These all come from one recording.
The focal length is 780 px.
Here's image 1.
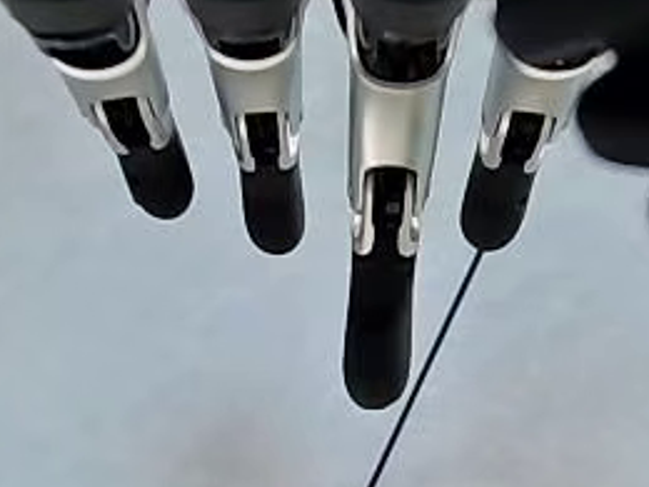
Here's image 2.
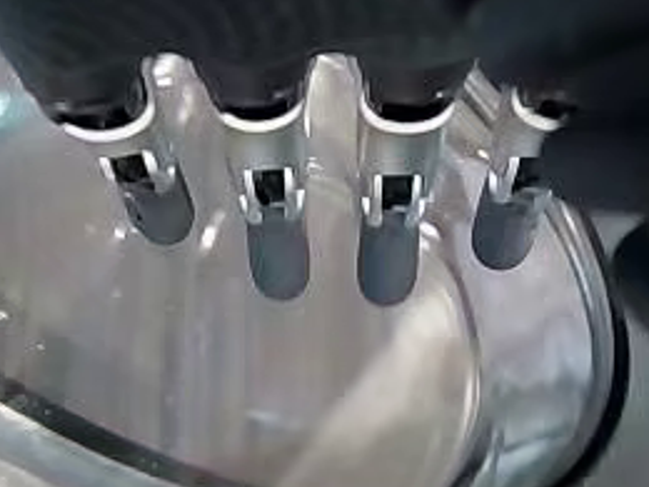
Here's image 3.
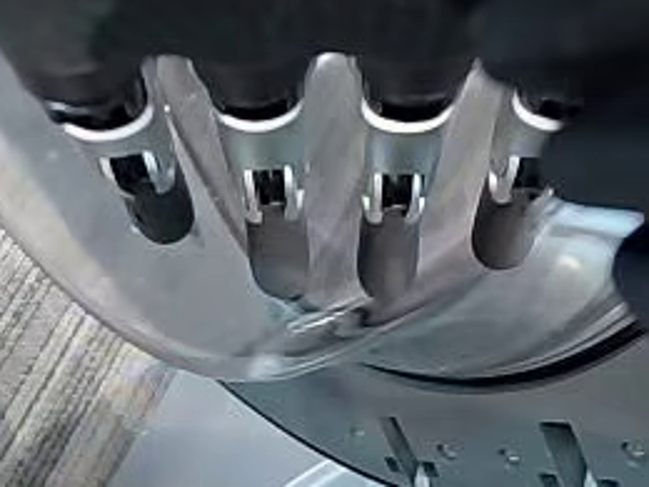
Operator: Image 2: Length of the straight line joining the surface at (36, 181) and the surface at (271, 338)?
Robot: 80 mm
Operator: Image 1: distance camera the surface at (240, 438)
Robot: 578 mm
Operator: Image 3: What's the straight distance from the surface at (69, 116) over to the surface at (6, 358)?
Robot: 559 mm
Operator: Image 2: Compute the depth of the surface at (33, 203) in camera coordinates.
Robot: 239 mm
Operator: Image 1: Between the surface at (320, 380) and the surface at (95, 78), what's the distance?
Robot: 455 mm
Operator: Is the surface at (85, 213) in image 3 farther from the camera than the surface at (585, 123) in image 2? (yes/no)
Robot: Yes
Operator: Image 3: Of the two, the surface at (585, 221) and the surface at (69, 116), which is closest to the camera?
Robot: The surface at (69, 116)
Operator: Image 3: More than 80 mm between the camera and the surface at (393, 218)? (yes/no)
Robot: Yes
